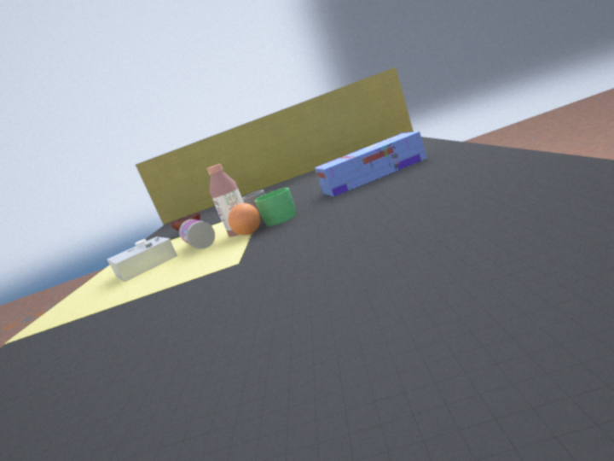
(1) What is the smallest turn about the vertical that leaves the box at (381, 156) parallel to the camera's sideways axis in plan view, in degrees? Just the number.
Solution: 15
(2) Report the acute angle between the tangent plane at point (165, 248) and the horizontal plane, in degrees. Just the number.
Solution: 90
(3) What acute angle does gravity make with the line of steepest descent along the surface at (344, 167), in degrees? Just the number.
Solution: 1
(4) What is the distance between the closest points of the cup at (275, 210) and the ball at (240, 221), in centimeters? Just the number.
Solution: 0.6
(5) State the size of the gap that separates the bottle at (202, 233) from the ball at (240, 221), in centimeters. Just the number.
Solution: 4.4
